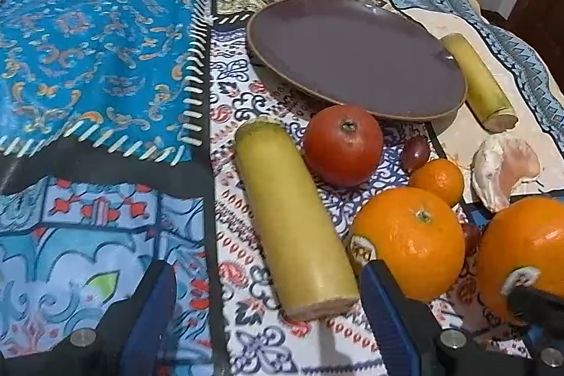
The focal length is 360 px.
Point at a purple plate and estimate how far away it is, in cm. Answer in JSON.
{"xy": [342, 50], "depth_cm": 30.0}
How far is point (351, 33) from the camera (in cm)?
32.1
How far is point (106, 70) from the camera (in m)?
0.230
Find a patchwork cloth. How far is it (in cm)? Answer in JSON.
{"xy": [54, 149], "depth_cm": 18.7}
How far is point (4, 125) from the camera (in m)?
0.196
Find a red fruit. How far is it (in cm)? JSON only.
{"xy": [342, 143], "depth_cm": 19.9}
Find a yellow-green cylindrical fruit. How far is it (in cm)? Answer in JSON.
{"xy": [306, 258], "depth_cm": 16.0}
